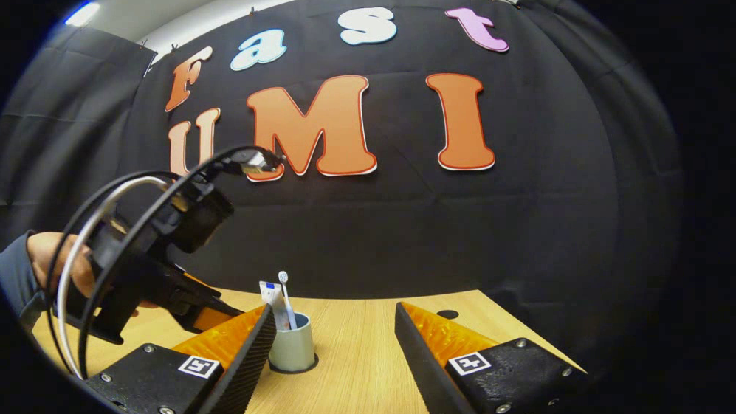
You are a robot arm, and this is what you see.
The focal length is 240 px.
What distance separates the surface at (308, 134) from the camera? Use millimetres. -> That's 561 mm.
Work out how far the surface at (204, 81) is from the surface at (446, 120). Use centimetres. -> It's about 83.3 cm.
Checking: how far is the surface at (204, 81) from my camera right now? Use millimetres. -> Roughly 591 mm from the viewpoint.
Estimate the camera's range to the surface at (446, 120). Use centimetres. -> The surface at (446, 120) sits about 51.9 cm away.
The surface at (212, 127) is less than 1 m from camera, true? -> yes
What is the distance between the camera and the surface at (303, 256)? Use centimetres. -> About 61.6 cm from the camera.
